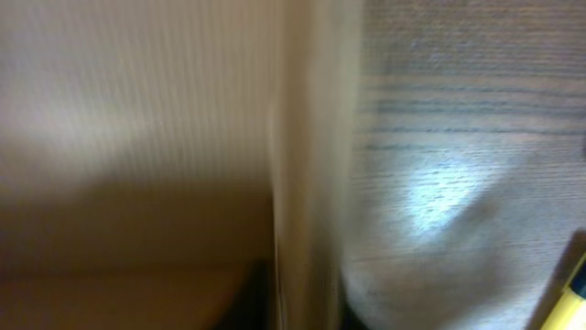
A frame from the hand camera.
How far does the point at x=502, y=170 lie from the point of view of this shot? Report lengths in inches. Format: JSON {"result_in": 6.4}
How much distance separates the camera from the point at x=310, y=200? Report lengths in inches. Format: JSON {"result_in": 6.0}
How far off is the point at x=257, y=238 from whoever took this picture? Report lengths in inches. Format: JSON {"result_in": 6.2}
What's the distance to the point at x=32, y=261 from the camera position? Report lengths in inches. Format: JSON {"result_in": 5.8}
Estimate depth: the point at x=363, y=60. Report lengths in inches. Format: JSON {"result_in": 5.3}
Could you estimate how far the point at x=255, y=107 is from the camera? Report lengths in inches. Format: JSON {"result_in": 5.3}
